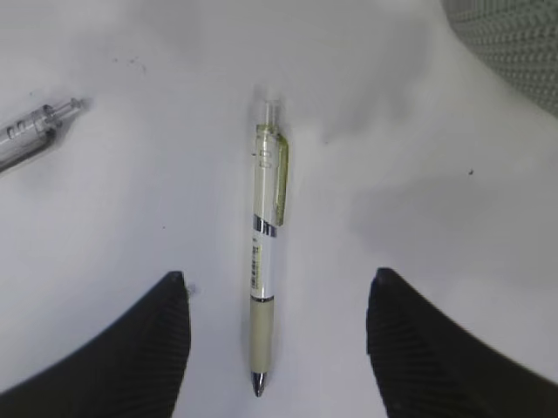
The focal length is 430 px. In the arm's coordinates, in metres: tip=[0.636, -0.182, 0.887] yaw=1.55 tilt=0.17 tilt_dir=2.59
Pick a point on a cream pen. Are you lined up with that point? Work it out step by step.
Cream pen: at (266, 261)
Spot straight below the gripper: (257, 194)
Offset right in the picture ≈ 0.004 m
Offset up in the picture ≈ -0.033 m
Picture right, in the arm's axes = (cos(yaw), sin(yaw)) = (cos(1.55), sin(1.55)) = (0.021, 1.000)
Picture up, in the arm's axes = (-sin(yaw), cos(yaw)) = (-1.000, 0.021)
Move = offset right × picture right + offset up × picture up = 0.004 × (0.021, 1.000) + (-0.033) × (-1.000, 0.021) = (0.033, 0.003) m
New position = tip + move = (0.636, -0.182) + (0.033, 0.003) = (0.669, -0.179) m
Distance to move = √(0.033² + 0.003²) = 0.033 m
Lined up (within 0.02 m)? 0.033 ≥ 0.02, so no
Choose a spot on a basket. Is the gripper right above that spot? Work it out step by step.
Basket: at (513, 43)
Spot straight below the gripper: (257, 194)
Offset right in the picture ≈ 0.091 m
Offset up in the picture ≈ 0.066 m
Picture right, in the arm's axes = (cos(yaw), sin(yaw)) = (cos(1.55), sin(1.55)) = (0.021, 1.000)
Picture up, in the arm's axes = (-sin(yaw), cos(yaw)) = (-1.000, 0.021)
Move = offset right × picture right + offset up × picture up = 0.091 × (0.021, 1.000) + 0.066 × (-1.000, 0.021) = (-0.064, 0.092) m
New position = tip + move = (0.636, -0.182) + (-0.064, 0.092) = (0.572, -0.090) m
Distance to move = √((-0.064)² + 0.092²) = 0.112 m
Lined up (within 0.02 m)? 0.112 ≥ 0.02, so no
